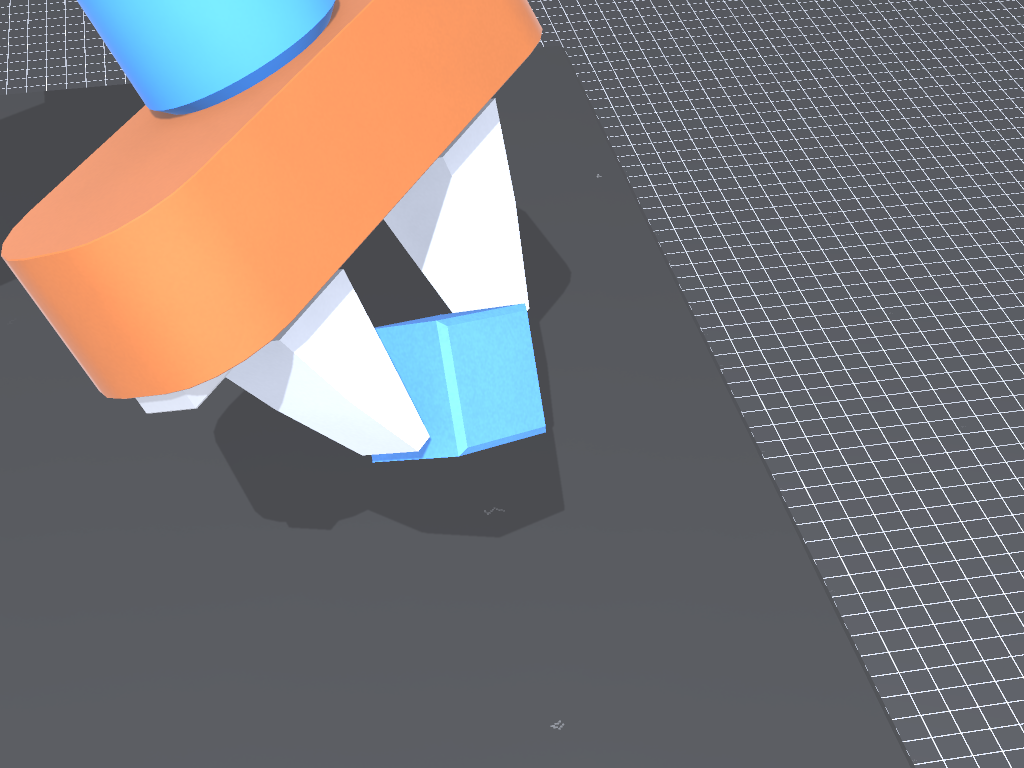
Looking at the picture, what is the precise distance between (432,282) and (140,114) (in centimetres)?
7.5

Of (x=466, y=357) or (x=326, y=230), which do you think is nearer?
(x=326, y=230)

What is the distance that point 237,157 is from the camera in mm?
332

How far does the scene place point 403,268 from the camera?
0.646m

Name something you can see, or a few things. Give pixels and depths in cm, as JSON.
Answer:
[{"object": "cube", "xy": [467, 379], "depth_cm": 38.7}]

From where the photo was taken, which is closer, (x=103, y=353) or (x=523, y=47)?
(x=103, y=353)

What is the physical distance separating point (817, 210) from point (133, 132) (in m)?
1.687

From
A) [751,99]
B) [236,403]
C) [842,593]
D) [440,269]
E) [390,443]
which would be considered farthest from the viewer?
[751,99]

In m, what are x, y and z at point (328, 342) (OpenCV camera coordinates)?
(-0.034, -0.008, 0.361)

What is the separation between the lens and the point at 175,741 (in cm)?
47.1

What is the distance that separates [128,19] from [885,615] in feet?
4.062

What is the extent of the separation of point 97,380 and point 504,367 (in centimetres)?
8.7

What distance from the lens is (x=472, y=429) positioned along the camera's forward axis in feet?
1.270

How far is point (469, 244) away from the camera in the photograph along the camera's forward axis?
15.77 inches

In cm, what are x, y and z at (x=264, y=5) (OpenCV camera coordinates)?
(-4.4, -6.8, 34.5)

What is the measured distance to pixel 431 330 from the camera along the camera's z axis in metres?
0.385

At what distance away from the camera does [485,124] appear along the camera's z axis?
1.306 ft

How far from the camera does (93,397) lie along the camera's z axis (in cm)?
58.7
